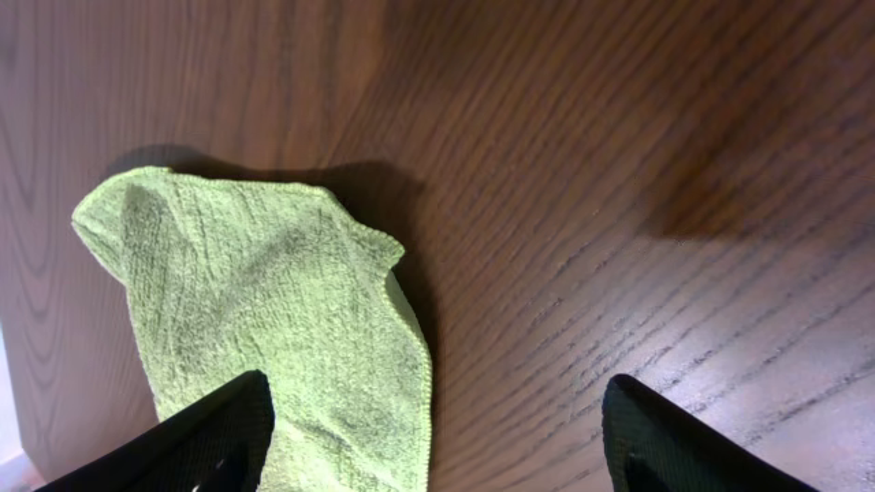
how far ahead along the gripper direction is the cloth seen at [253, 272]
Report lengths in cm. approx. 10.8 centimetres
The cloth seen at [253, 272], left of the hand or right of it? left
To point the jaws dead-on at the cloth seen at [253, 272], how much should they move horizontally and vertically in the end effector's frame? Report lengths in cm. left 8.4 centimetres, down 2.6 centimetres
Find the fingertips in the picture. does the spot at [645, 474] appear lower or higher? lower
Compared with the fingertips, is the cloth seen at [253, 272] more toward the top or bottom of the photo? top
